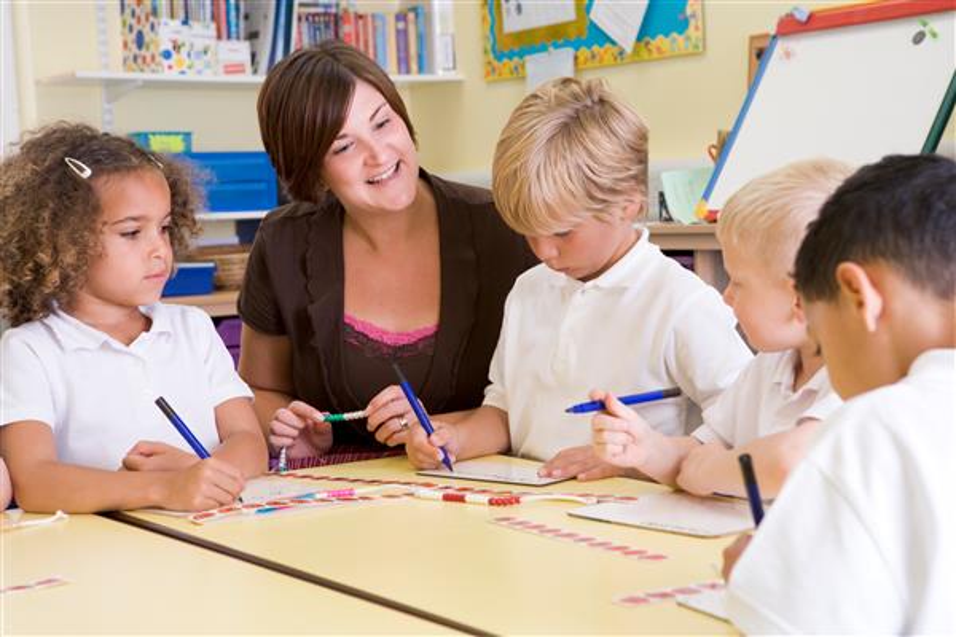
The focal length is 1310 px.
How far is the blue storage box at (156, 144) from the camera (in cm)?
381.8
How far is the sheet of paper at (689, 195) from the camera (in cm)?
316.2
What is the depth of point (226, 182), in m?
4.004
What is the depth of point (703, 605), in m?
1.030
